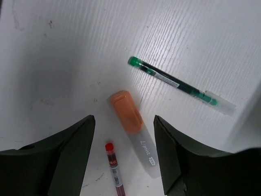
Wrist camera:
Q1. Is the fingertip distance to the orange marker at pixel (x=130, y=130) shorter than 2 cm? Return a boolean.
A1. False

